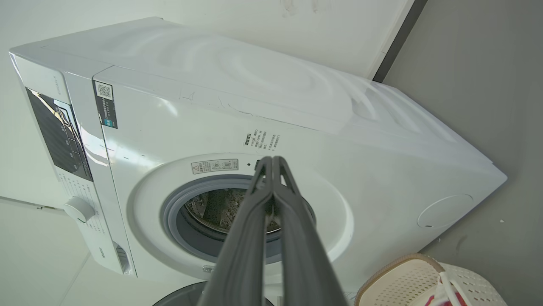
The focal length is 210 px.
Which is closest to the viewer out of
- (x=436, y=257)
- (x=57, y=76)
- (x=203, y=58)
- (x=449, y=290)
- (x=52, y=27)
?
(x=57, y=76)

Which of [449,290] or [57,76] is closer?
[57,76]

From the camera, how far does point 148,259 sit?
52.6 cm

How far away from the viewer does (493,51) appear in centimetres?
45.9

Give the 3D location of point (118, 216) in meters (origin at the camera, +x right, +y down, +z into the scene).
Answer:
(-0.312, 0.134, 0.420)

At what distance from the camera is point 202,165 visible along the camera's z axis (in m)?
0.361

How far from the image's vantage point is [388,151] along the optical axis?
325 millimetres

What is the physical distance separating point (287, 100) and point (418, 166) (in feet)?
0.809

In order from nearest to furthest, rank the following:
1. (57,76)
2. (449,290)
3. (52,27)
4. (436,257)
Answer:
(57,76) < (449,290) < (436,257) < (52,27)

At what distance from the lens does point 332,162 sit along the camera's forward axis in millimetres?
334

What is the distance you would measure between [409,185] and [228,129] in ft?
1.088

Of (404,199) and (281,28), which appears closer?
(404,199)

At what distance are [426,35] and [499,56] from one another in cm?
28.6

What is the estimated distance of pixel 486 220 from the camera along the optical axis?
0.408 m

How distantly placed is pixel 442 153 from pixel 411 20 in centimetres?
62.5

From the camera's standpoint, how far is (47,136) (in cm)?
32.2

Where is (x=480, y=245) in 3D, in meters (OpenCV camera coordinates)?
(0.435, 0.196, 0.408)

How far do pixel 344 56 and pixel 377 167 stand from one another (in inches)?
25.08

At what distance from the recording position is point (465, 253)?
43.3 cm

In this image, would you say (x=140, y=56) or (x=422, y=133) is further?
(x=422, y=133)

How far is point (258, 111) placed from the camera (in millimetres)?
297

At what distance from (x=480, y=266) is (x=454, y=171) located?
231 mm

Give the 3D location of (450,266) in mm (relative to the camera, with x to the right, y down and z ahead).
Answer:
(337, 216, 372)
